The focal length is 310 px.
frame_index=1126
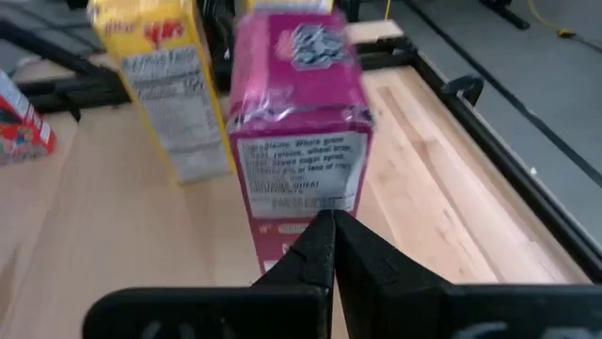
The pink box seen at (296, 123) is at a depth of 0.09 metres.
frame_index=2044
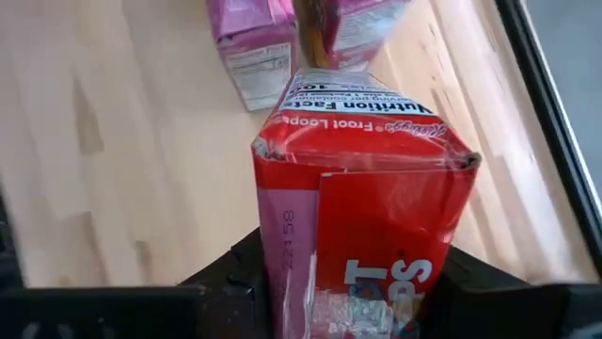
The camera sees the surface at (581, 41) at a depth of 1.26 metres.
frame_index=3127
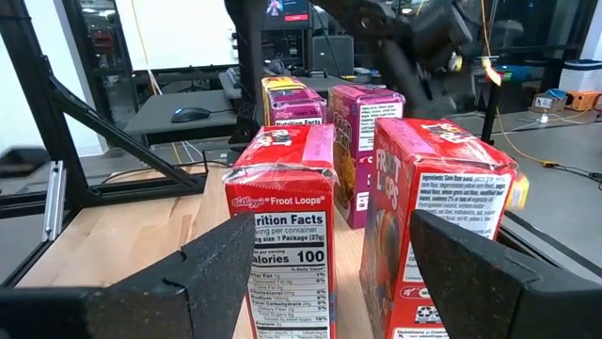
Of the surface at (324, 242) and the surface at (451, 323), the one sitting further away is the surface at (324, 242).
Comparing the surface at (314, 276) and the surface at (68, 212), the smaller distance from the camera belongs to the surface at (314, 276).
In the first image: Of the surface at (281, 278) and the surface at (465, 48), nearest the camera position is the surface at (281, 278).
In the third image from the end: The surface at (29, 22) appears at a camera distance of 0.45 metres.
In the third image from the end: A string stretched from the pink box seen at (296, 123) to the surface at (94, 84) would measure 0.55 metres.
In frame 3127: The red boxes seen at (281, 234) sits 0.12 metres from the camera.
